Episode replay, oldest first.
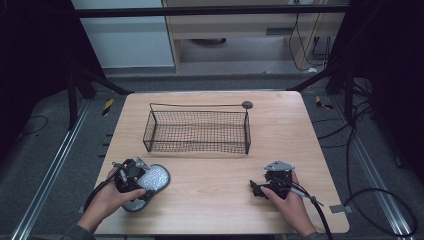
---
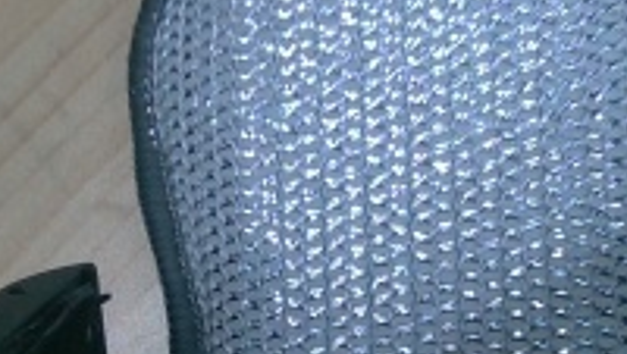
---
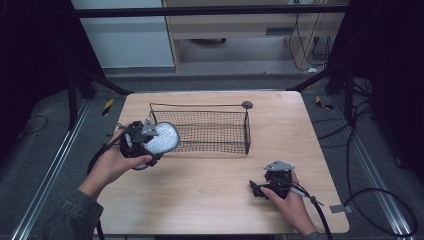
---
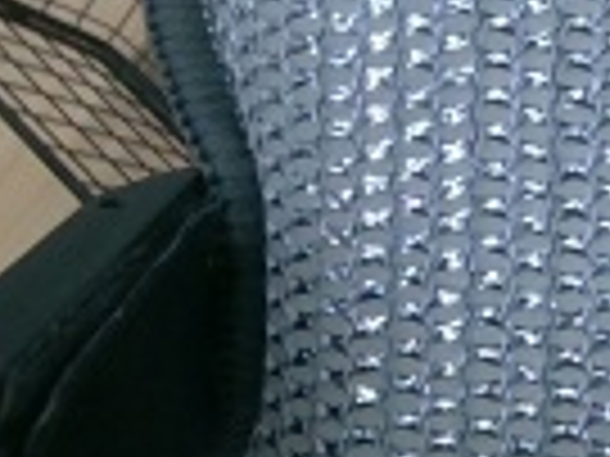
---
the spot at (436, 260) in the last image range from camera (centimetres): 8
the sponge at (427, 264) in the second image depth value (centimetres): 11
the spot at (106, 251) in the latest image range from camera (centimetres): 8
